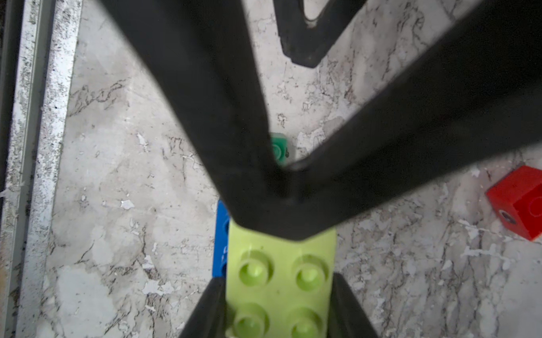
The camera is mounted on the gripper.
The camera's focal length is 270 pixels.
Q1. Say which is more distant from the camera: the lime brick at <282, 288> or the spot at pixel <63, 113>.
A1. the spot at pixel <63, 113>

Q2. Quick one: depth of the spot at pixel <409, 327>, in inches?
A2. 8.7 in

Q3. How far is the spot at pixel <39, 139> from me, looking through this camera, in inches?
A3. 7.3 in

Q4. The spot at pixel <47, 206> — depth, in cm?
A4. 19.6 cm

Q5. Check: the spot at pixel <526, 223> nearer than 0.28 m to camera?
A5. yes

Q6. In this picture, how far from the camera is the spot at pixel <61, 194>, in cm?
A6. 17.7 cm

